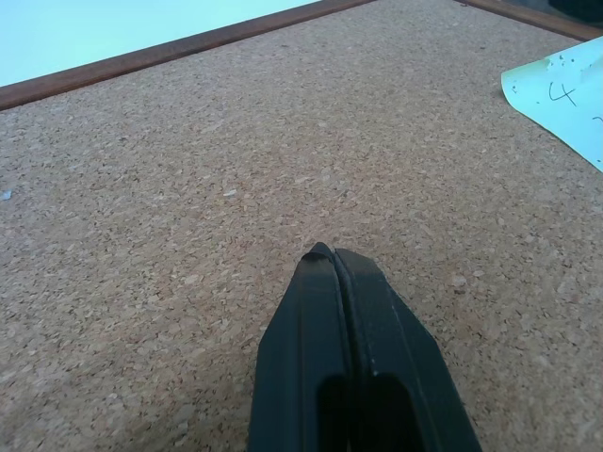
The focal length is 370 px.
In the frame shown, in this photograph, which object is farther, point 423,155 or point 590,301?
point 423,155

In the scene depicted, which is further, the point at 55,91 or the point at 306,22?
the point at 306,22

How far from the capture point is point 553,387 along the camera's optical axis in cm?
8.6

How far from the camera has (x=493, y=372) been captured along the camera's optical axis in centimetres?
8.8

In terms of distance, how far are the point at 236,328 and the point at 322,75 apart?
13.6 cm

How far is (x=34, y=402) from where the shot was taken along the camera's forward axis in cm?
8.2

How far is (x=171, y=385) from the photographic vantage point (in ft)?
0.280

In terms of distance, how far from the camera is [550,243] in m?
0.114

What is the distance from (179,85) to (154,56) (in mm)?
34

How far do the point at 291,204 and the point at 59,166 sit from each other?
0.088 meters

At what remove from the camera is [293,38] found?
0.692ft

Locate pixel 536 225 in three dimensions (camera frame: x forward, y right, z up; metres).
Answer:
(0.119, 0.076, 0.001)

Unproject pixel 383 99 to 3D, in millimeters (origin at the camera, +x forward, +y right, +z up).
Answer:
(168, 38, 59)

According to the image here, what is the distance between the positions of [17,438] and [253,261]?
0.066 m

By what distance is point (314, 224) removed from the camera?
0.118m

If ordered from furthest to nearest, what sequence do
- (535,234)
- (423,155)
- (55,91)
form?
(55,91), (423,155), (535,234)

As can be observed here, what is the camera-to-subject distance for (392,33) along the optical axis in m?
0.217

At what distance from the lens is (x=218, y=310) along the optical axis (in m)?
0.098

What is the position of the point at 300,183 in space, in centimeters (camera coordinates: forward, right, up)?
(13.0, 0.0, 1.6)

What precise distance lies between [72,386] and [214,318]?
35 mm

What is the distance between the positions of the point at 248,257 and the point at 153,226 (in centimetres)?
3.3

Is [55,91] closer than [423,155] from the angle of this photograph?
No

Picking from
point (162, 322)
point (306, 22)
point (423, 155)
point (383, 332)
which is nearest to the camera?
point (383, 332)
